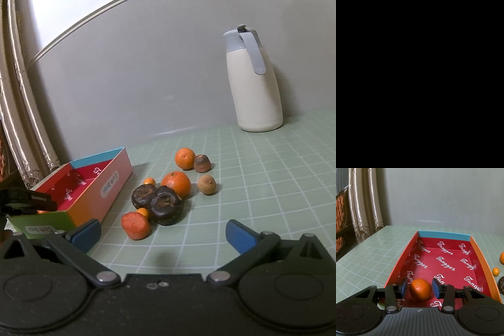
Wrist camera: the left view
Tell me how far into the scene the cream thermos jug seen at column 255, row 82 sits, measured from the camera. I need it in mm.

roughly 387 mm

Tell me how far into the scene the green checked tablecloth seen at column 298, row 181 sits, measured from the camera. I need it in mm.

roughly 226 mm

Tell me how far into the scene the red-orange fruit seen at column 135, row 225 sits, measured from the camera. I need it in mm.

roughly 219 mm

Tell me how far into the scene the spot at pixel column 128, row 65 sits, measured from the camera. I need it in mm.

roughly 582 mm

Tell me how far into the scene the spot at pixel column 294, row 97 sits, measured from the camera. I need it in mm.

roughly 478 mm

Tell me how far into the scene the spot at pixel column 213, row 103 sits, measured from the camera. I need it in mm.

roughly 566 mm

